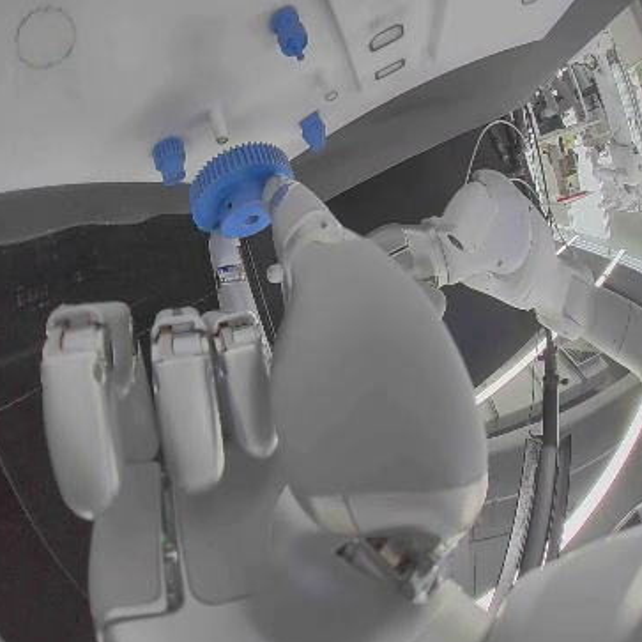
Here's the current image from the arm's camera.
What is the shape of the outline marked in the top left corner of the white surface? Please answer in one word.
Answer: Circle
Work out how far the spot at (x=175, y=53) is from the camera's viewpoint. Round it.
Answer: 6 cm
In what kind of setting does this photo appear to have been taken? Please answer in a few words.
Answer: A robotics lab or workshop
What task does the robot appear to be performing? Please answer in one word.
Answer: Assembly
